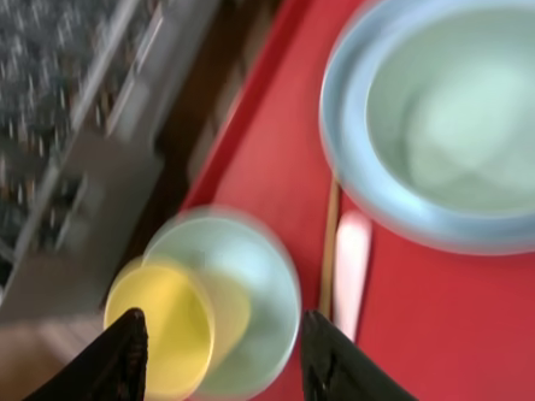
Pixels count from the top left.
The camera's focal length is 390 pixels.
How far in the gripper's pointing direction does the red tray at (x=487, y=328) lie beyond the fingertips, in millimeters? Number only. 104
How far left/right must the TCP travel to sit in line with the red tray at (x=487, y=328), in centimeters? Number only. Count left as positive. -15.8
